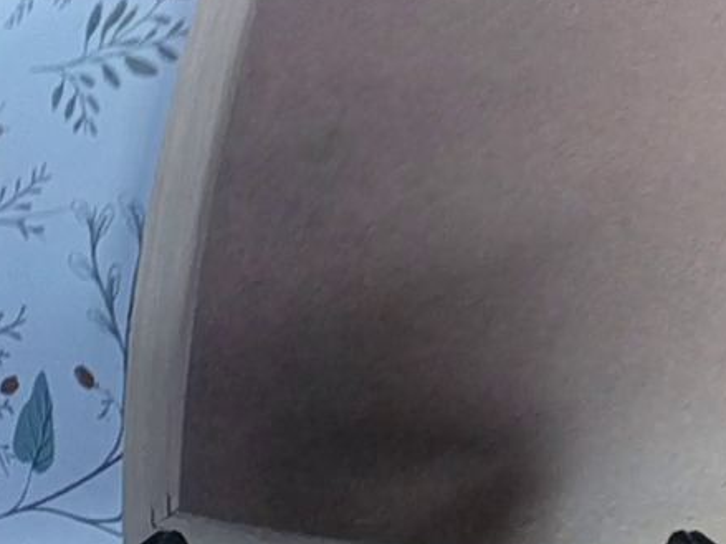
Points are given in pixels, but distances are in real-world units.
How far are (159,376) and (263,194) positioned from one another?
1.94 inches

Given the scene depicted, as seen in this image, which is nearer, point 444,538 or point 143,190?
point 444,538

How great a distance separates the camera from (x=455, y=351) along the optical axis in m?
0.124

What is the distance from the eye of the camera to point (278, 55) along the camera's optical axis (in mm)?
129

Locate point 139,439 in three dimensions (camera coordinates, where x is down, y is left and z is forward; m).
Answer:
(0.040, 0.055, 0.127)

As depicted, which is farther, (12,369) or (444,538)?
(12,369)

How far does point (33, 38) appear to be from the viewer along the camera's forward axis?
163mm

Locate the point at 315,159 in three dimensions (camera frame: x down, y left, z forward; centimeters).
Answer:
(-2.6, 1.1, 12.7)

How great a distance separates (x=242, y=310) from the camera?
12.7 cm

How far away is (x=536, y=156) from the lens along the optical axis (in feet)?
0.414

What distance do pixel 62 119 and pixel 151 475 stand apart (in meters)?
0.113

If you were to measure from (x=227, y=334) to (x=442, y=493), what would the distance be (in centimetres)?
6.1

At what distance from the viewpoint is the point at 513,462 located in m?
0.122

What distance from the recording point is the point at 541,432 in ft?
0.401

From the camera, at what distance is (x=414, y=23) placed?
129 millimetres

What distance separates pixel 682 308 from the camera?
123 mm

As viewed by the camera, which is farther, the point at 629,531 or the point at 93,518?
the point at 93,518

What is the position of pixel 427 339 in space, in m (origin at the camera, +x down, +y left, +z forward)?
(0.015, -0.014, 0.124)

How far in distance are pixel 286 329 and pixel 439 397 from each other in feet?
0.123
